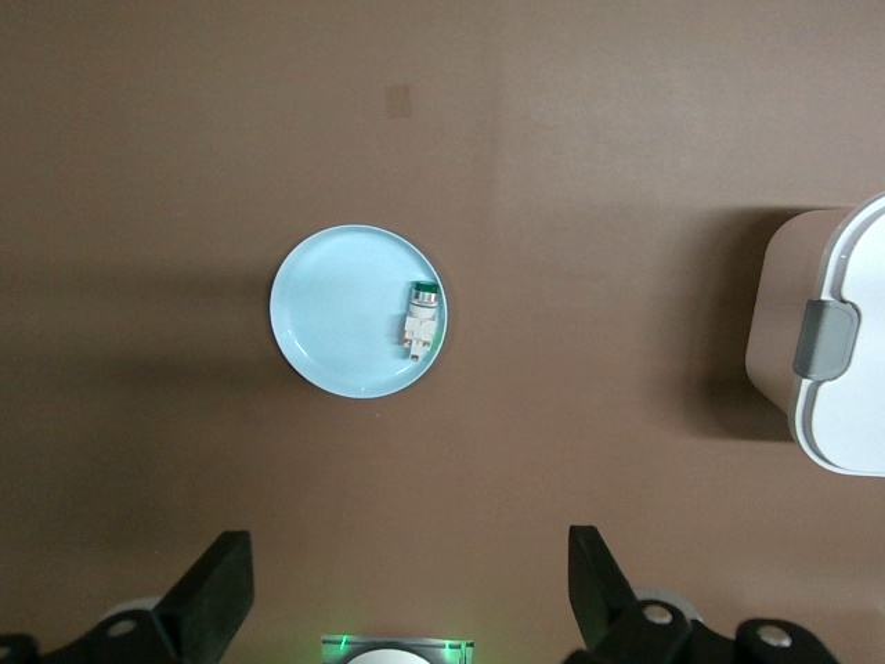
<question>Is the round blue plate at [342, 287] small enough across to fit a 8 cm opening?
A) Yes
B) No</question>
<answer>B</answer>
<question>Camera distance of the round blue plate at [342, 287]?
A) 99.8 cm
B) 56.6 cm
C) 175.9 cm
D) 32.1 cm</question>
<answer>B</answer>
